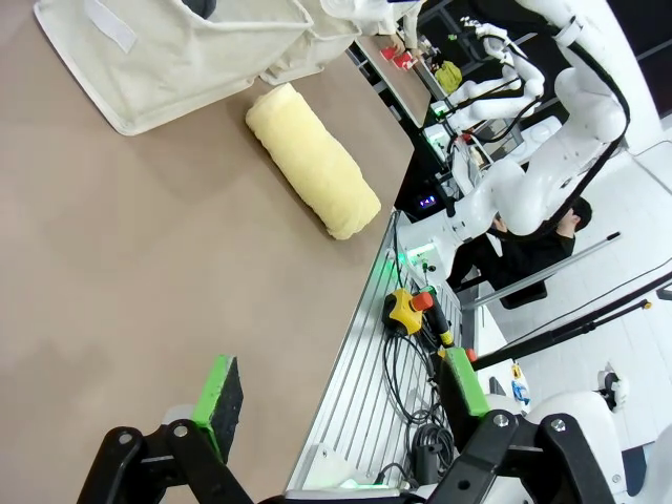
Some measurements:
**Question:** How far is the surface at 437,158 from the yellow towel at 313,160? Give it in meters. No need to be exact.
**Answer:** 1.69 m.

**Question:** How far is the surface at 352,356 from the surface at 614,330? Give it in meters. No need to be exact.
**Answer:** 2.09 m.

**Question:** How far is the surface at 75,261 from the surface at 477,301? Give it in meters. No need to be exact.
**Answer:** 1.28 m.

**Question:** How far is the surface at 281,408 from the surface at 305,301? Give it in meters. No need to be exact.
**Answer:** 0.13 m.

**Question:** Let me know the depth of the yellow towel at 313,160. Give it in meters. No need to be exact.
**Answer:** 0.46 m.

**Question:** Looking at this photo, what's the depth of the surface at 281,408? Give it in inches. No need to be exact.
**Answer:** 13 in.

